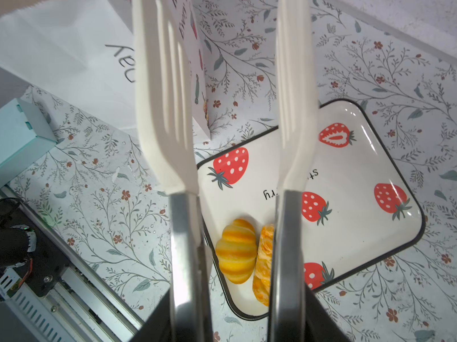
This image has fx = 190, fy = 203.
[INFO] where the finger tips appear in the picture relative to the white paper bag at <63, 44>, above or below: Below
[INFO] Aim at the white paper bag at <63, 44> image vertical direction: Up
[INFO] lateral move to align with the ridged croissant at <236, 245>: 0.2 centimeters to the left
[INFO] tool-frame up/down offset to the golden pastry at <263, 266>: 17.0 centimeters down
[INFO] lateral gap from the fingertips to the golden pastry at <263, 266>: 3.8 centimeters to the right
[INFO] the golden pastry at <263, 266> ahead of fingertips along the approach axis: 13.3 centimeters
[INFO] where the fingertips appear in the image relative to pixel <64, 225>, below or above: Below
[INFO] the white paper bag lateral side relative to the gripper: Left
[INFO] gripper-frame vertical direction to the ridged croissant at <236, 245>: Down
